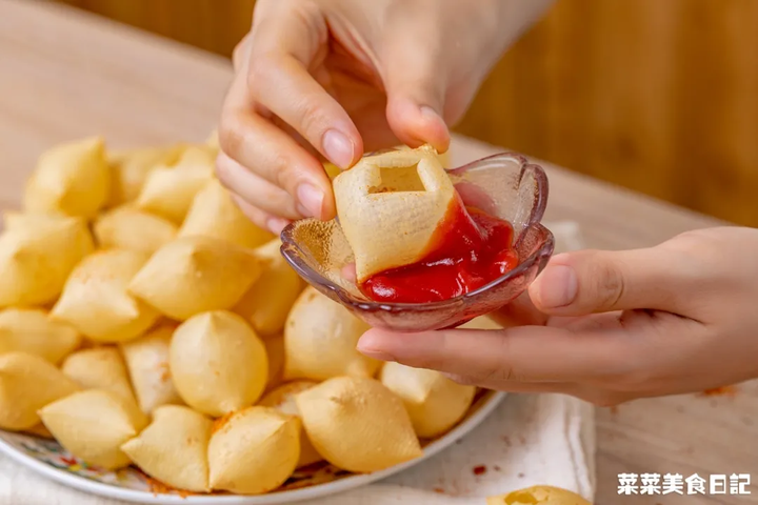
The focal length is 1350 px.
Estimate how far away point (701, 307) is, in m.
0.425
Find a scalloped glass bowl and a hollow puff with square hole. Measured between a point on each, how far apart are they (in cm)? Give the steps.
Scalloped glass bowl: at (477, 190), depth ≈ 46.9 cm
Hollow puff with square hole: at (393, 207), depth ≈ 41.2 cm
Offset across the image ≈ 3.1 cm
Depth offset = 46.9 - 41.2 = 5.7 cm
Distance = √(offset across the image² + depth offset²) = √(3.1² + 5.7²) = 6.5 cm
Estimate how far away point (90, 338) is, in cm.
52.6
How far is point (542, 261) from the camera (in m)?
0.399
